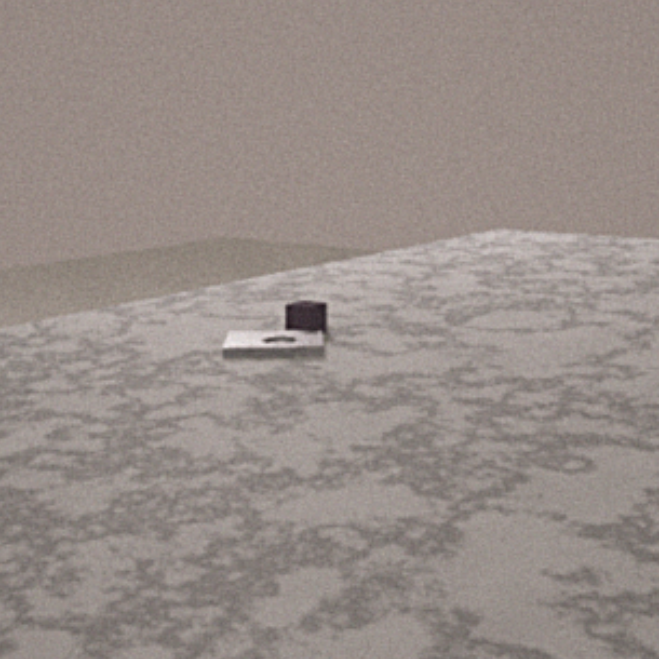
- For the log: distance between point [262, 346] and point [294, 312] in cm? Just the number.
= 8.9
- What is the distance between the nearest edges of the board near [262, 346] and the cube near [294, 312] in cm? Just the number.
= 1.1
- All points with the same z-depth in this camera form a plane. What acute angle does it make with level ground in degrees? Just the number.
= 77
